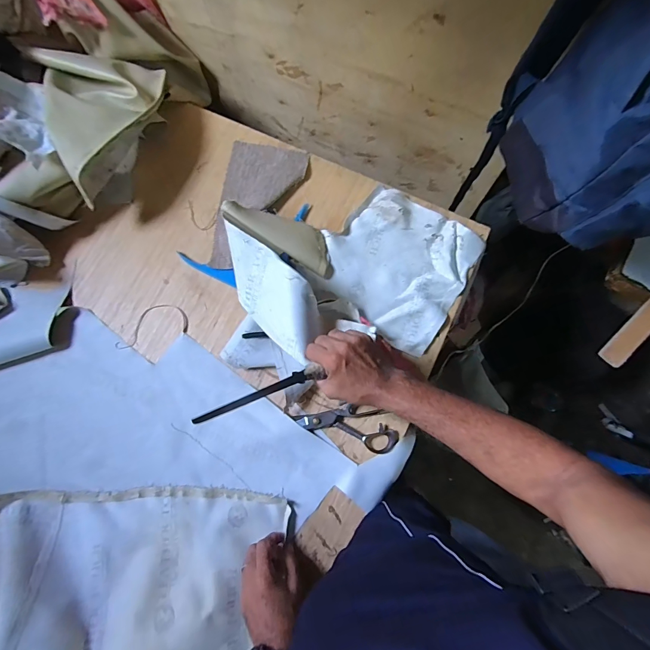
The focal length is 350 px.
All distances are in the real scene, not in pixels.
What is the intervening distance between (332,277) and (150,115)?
0.428m

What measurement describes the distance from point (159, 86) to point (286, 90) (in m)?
0.240

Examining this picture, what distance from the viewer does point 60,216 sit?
625 millimetres

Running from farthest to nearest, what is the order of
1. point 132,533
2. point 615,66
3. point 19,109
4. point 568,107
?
1. point 19,109
2. point 132,533
3. point 568,107
4. point 615,66

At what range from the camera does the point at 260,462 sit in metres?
0.569

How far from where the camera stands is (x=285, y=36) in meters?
0.612

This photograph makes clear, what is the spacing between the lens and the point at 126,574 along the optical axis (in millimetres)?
535

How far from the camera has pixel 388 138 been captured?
73.0 cm

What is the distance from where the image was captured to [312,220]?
64.7 centimetres

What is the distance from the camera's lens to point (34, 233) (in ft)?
1.985

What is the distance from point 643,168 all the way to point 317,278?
17.00 inches

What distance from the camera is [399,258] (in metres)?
0.639

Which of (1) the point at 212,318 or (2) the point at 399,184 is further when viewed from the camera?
(2) the point at 399,184

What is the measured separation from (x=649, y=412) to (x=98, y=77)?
1855mm

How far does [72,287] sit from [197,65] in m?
0.524

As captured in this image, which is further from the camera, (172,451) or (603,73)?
(172,451)

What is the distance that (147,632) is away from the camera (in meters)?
0.497

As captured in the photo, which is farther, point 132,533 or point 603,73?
point 132,533

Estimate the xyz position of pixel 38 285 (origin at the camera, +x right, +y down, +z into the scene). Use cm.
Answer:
(-51.6, -7.1, 63.6)

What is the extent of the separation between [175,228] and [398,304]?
43.2 centimetres

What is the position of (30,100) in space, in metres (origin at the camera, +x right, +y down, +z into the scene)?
(-0.515, -0.393, 0.618)

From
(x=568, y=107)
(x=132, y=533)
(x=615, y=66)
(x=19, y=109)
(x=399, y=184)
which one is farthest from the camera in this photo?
(x=399, y=184)

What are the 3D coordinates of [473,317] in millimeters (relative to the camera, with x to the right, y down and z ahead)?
(594, -30, 1416)
